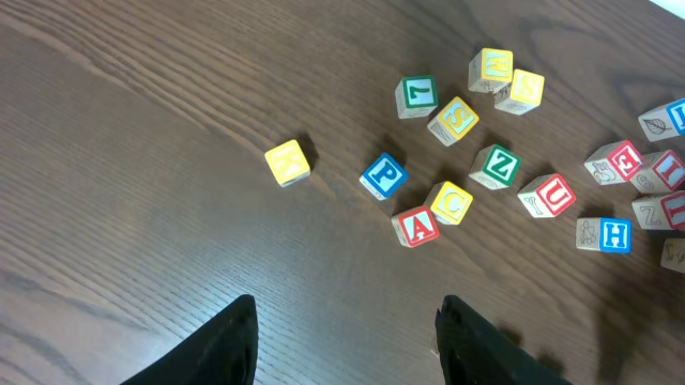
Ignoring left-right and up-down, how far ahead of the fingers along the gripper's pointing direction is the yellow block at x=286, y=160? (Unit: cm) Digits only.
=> 21.3
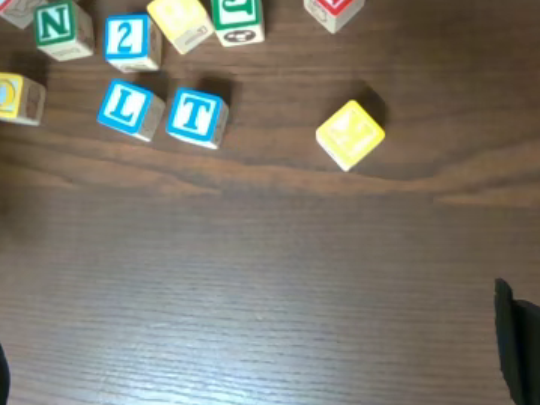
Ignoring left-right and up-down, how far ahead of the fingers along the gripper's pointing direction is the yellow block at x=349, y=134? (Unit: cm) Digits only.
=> 20.5
